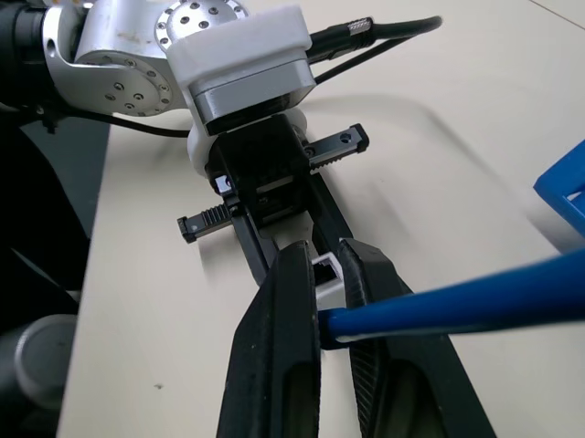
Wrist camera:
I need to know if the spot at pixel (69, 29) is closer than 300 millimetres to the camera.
yes

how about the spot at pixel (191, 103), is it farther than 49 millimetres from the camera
yes

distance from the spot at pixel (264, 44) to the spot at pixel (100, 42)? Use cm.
11.1 centimetres

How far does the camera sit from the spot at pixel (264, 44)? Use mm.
114 millimetres

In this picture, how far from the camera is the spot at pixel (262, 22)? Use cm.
11.4 centimetres

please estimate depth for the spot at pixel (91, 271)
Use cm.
22.1 centimetres

